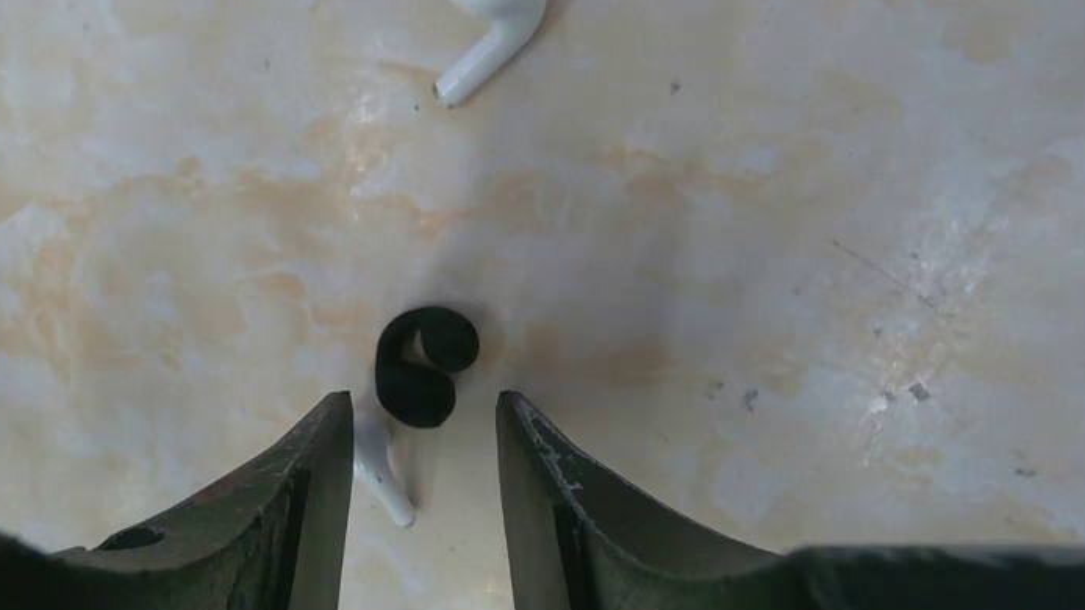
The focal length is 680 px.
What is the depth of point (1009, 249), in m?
0.110
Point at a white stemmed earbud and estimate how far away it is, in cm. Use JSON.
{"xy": [374, 473], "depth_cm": 15.6}
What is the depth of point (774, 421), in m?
0.132
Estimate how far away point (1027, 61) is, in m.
0.102
